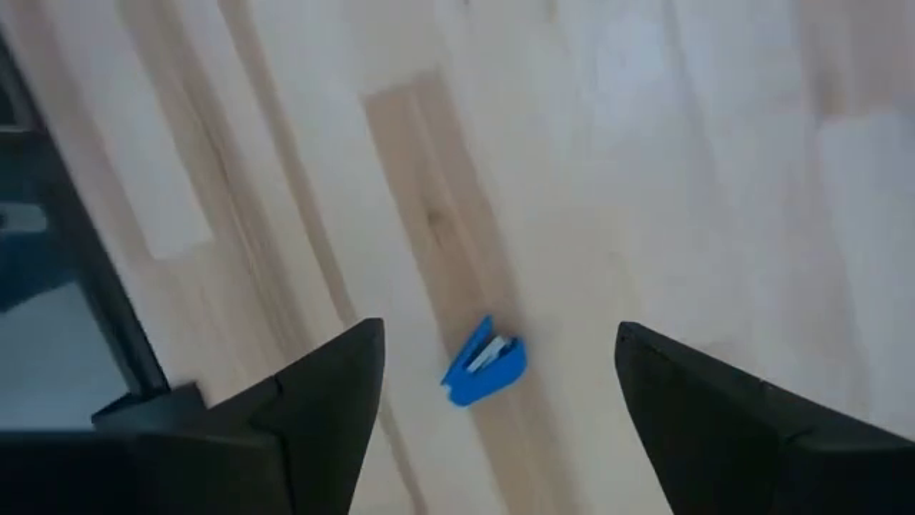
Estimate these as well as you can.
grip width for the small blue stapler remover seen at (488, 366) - 2.5 centimeters.
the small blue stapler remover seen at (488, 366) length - 3.8 centimeters.
